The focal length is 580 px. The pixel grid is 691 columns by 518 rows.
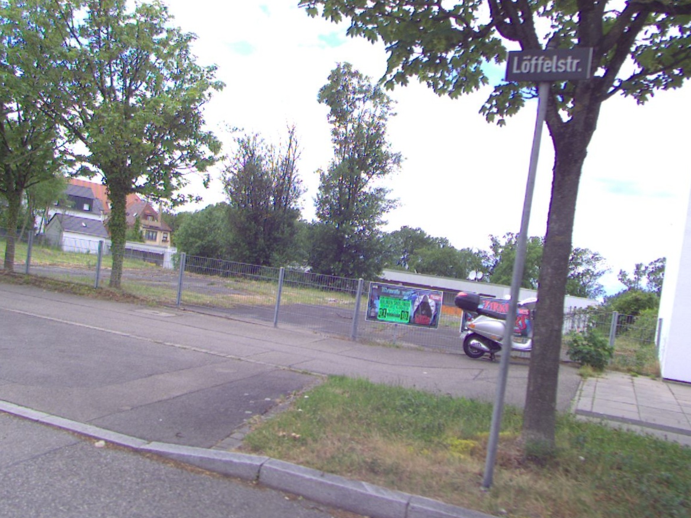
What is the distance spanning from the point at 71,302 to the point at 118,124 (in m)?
3.79

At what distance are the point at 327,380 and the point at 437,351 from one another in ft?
14.7

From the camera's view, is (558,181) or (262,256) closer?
(558,181)

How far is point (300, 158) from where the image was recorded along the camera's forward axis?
134 ft

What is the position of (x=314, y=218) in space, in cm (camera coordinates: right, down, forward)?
(-209, -255, 3865)

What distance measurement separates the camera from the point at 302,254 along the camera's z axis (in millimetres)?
39201

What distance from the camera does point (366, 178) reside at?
38.6 metres

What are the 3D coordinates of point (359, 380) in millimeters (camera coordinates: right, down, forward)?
(148, 1376, 6805)

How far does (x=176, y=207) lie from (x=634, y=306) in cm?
2300

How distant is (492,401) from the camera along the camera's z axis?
21.1ft

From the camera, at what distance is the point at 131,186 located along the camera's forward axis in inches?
578

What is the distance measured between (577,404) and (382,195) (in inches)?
1306

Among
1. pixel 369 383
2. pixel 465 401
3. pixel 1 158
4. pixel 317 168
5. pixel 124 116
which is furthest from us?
pixel 317 168

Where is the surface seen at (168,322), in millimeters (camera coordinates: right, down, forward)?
(-3239, 1114, 10456)

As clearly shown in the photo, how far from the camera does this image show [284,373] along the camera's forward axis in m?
7.21

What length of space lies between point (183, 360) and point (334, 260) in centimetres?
3126

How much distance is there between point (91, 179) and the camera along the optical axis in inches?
551

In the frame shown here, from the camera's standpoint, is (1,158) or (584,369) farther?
(1,158)

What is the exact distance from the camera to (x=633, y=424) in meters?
6.46

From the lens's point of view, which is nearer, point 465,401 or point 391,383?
point 465,401

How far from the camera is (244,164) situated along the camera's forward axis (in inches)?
1465

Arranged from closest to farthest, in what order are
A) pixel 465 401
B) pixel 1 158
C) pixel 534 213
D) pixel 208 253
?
1. pixel 534 213
2. pixel 465 401
3. pixel 1 158
4. pixel 208 253

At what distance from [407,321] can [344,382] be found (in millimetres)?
4309
